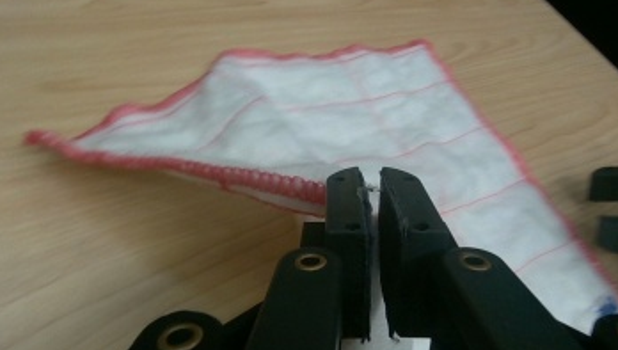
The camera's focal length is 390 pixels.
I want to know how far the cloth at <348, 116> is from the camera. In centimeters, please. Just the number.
23.5
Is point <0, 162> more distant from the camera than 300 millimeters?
no
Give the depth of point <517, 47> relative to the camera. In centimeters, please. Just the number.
36.6
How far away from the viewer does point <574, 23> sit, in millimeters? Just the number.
506
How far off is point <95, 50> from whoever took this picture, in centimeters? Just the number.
20.7
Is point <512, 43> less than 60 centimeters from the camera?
yes
